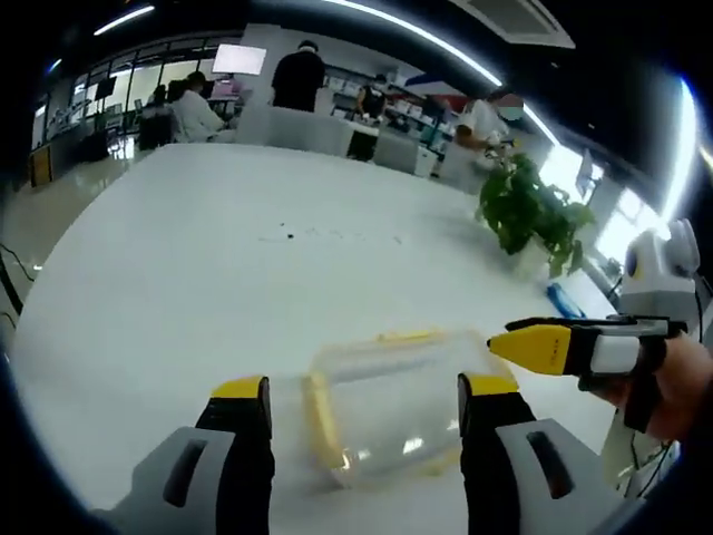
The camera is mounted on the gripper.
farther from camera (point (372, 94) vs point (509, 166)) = point (372, 94)
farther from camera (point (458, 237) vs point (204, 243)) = point (458, 237)
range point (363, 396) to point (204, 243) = 11.3 inches
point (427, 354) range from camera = 10.4 inches
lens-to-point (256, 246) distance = 12.3 inches
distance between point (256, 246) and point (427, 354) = 10.7 inches
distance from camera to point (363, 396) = 7.9 inches
